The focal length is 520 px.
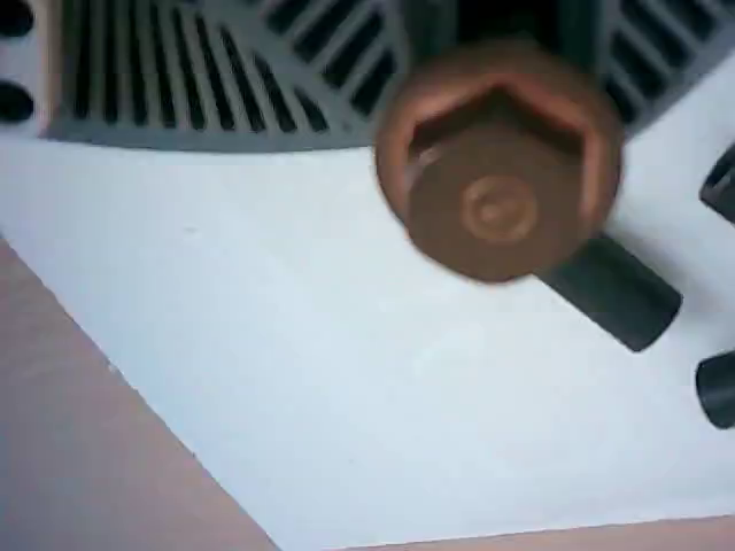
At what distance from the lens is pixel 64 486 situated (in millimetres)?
170

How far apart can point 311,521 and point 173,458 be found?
5.5 cm

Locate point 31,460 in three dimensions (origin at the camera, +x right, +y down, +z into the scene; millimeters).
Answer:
(-111, 61, 171)

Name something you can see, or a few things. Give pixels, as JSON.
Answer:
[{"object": "bolt", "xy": [500, 189]}]

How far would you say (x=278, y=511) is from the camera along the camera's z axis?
0.191 meters

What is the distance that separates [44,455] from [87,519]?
2.7 cm

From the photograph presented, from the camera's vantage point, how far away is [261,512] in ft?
0.624

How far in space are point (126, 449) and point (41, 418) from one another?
0.031 m

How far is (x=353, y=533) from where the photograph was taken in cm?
19.4

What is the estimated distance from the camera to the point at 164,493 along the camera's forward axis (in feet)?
0.585

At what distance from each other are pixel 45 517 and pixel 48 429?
29mm

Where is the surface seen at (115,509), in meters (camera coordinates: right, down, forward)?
(-0.083, 0.077, 0.171)

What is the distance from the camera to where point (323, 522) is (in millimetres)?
192

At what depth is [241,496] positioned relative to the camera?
192 mm

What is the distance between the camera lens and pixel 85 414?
185 millimetres
